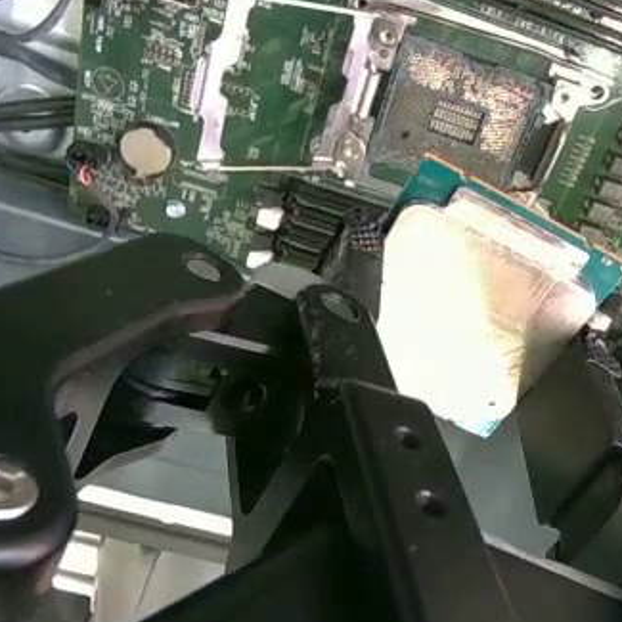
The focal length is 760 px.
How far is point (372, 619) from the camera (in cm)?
7.0
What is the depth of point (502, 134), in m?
0.29
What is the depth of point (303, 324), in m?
0.11
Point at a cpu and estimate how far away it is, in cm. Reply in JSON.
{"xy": [479, 297], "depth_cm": 14.4}
